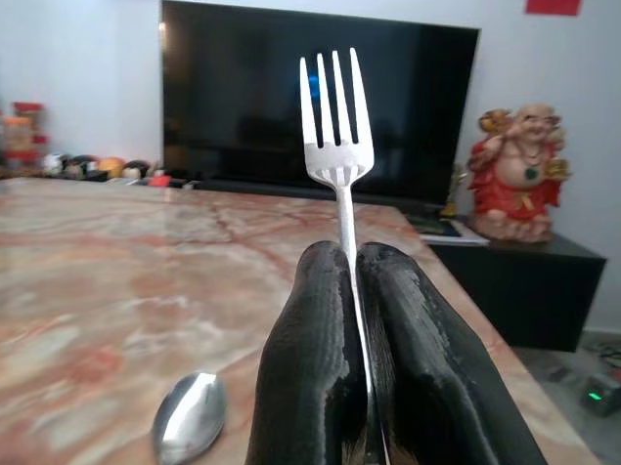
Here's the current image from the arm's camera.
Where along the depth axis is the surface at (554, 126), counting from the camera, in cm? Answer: approx. 126.6 centimeters
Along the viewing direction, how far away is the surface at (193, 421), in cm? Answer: approx. 20.4 centimeters
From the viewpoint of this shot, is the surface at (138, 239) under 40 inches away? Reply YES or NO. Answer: YES
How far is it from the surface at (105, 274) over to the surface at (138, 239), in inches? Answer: approx. 4.4 inches
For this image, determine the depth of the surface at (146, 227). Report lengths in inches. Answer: approx. 22.5 inches
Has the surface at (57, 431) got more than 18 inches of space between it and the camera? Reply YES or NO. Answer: NO
